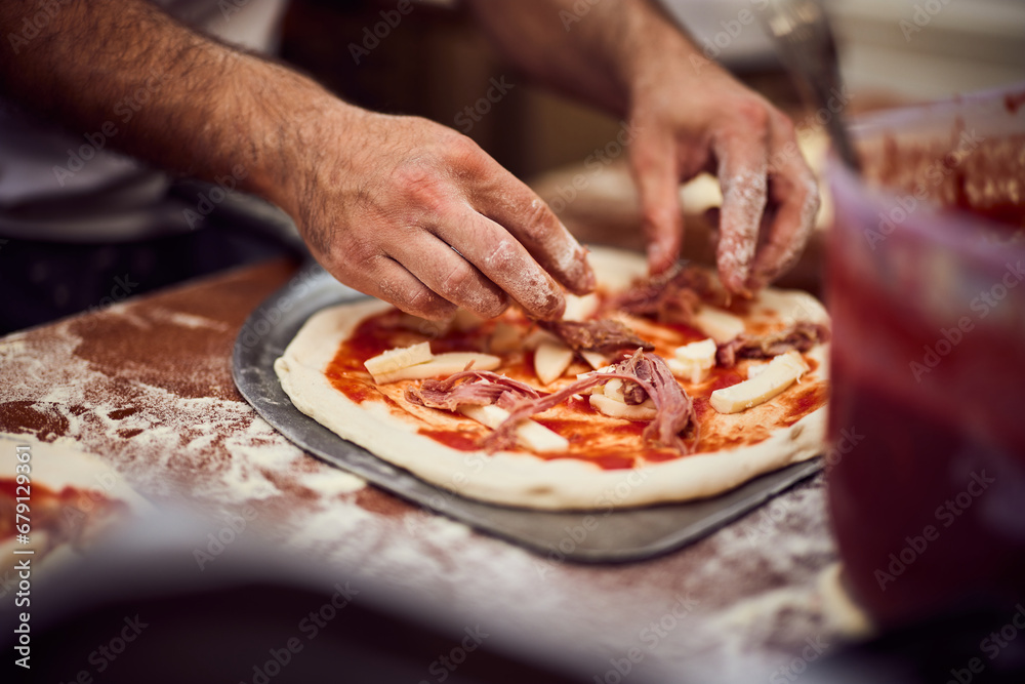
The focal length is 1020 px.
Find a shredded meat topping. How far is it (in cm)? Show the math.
Location: (631, 371)
Edge pixels: (486, 439), (685, 394)
Size in the image = √((685 - 486)² + (439 - 394)²) = 204 px
Real size ≈ 10.5 cm
Distance from the camera = focal length × real size / size in the image = 1020 × 10.5 / 204 = 52.5 cm
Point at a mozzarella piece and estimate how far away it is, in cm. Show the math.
Location: (441, 366)
Edge pixels: (374, 378), (500, 359)
Size in the image = √((500 - 374)² + (378 - 359)²) = 127 px
Real size ≈ 7.3 cm
Distance from the camera = focal length × real size / size in the image = 1020 × 7.3 / 127 = 58.6 cm
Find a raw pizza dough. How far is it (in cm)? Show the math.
Location: (529, 469)
Edge pixels: (291, 399), (824, 432)
Size in the image = √((824 - 291)² + (432 - 399)²) = 534 px
Real size ≈ 26.2 cm
Distance from the camera = focal length × real size / size in the image = 1020 × 26.2 / 534 = 50.0 cm
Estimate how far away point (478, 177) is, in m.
0.545
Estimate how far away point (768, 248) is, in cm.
64.5
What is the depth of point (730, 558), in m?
0.448
